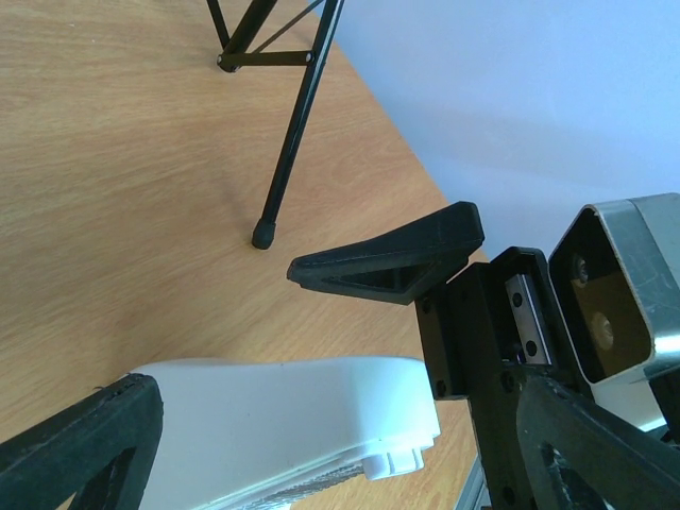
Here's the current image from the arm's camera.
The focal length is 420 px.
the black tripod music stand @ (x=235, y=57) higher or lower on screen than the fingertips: higher
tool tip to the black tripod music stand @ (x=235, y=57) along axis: 14.8in
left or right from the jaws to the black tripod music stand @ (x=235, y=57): left
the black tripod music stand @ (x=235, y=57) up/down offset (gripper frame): up by 2.6in
